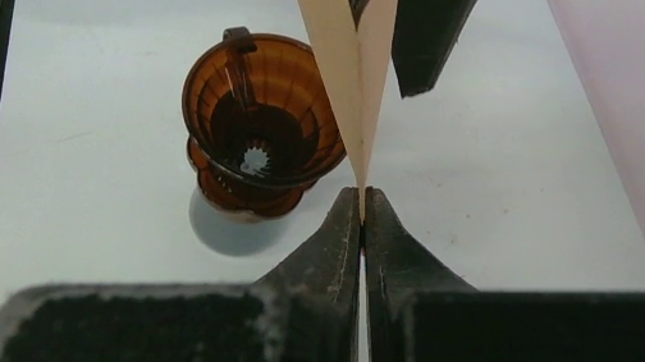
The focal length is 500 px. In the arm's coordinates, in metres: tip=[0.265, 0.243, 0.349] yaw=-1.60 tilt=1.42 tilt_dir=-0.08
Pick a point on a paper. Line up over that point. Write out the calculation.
Paper: at (351, 53)
Spot straight below the gripper: (231, 348)
Error right in the image ≈ -0.015 m (measured in the arm's xy plane; from this camera angle, the point appears right of the landing spot)
Error up in the image ≈ 0.027 m
Image right, in the arm's axes = (cos(yaw), sin(yaw)) = (cos(-1.60), sin(-1.60)) = (-0.029, -1.000)
Image up, in the arm's axes = (-sin(yaw), cos(yaw)) = (1.000, -0.029)
Move = error right × image right + error up × image up = -0.015 × (-0.029, -1.000) + 0.027 × (1.000, -0.029) = (0.027, 0.014) m
New position = tip + move = (0.265, 0.243) + (0.027, 0.014) = (0.292, 0.257) m
Distance to move = √(0.027² + 0.014²) = 0.030 m
Lined up before the move (within 0.02 m)? 0.030 ≥ 0.02, so no
